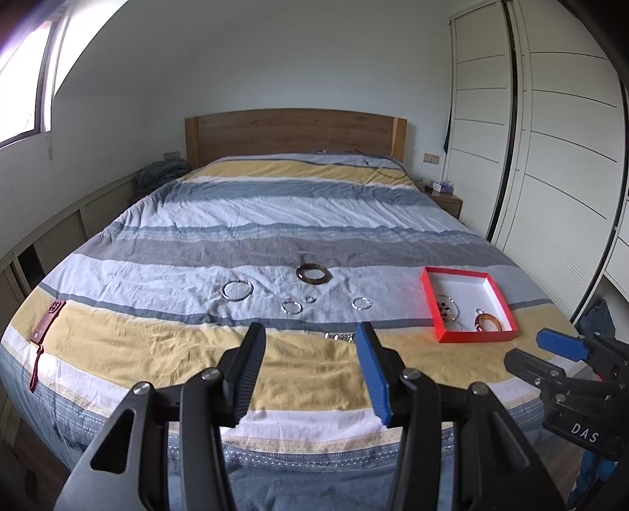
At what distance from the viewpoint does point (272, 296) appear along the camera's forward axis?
1.629 ft

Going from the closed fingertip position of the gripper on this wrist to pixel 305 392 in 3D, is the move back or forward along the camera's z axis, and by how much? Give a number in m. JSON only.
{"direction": "forward", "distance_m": 0.184}

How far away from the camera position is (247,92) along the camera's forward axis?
1.53 m

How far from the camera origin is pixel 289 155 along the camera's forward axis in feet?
5.11

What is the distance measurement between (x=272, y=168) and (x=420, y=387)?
156.5 cm

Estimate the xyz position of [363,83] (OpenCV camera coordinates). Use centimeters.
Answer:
(42.7, -147.8, 153.8)

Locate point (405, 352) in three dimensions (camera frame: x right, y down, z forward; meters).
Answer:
(0.165, 0.154, 0.382)

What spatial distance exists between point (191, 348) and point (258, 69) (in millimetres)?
2027

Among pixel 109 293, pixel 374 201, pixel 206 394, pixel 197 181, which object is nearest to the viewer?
pixel 206 394

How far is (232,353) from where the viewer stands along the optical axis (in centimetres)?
9.2

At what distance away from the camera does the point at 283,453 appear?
0.23 metres

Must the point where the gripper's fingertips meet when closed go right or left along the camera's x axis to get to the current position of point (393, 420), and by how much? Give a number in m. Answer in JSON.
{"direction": "right", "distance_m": 0.027}

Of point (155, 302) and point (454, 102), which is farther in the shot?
point (454, 102)

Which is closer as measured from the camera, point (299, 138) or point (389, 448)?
point (389, 448)

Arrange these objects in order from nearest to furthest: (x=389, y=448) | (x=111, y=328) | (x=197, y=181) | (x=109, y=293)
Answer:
1. (x=389, y=448)
2. (x=111, y=328)
3. (x=109, y=293)
4. (x=197, y=181)

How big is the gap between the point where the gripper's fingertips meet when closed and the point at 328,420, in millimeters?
231

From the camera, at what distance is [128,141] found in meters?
1.36

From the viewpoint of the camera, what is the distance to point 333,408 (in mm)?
294

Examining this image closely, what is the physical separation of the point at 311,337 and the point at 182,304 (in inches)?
10.97

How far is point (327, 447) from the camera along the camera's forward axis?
0.24 meters

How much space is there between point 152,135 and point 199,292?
203.5 cm

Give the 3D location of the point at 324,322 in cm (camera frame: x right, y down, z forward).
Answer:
(2.4, 10.9, 44.6)

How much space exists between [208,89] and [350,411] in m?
2.22

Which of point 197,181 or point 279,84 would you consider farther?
point 279,84

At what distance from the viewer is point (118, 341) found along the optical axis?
0.34 metres

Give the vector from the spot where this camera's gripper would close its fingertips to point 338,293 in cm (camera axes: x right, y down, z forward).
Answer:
(5.9, 2.7, 39.2)

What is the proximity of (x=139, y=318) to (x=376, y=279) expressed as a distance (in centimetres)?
54.1
